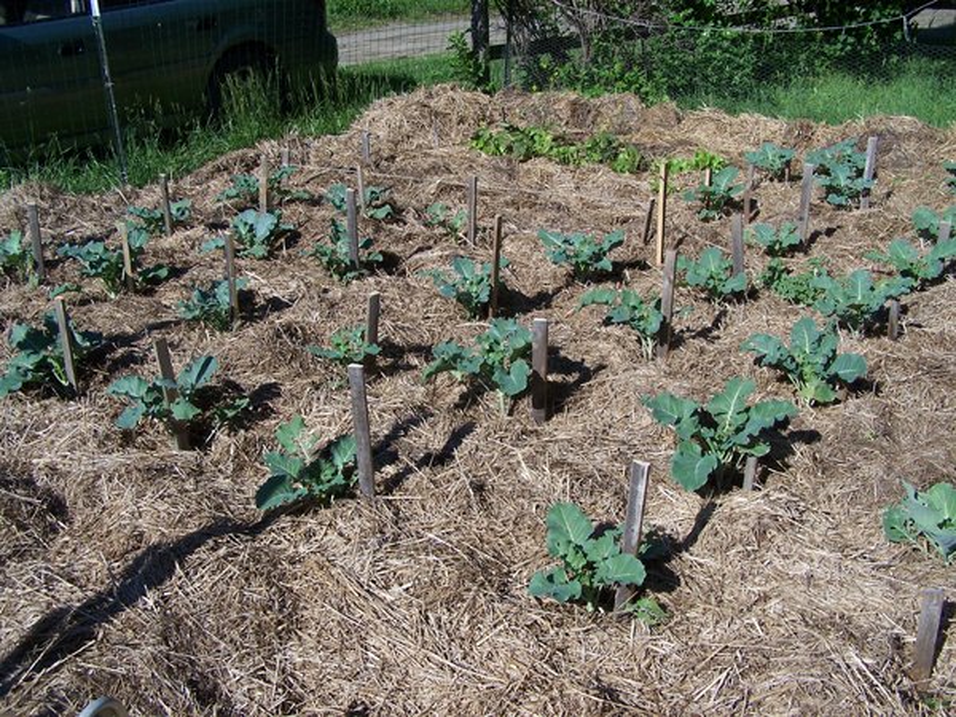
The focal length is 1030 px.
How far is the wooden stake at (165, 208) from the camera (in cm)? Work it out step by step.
Endpoints: (162, 173), (169, 236)
Actual size ≈ 39.1 cm
Size in pixels = √((169 − 162)² + (236 − 173)²) = 63 px
Depth = focal length × actual size ÷ size in pixels = 1030 × 39.1 ÷ 63 = 639.3 cm
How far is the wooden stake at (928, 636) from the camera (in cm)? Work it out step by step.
Endpoints: (935, 589), (921, 684)
Actual size ≈ 29.2 cm
Size in pixels = √((935 − 921)² + (684 − 589)²) = 96 px
Depth = focal length × actual size ÷ size in pixels = 1030 × 29.2 ÷ 96 = 313.3 cm
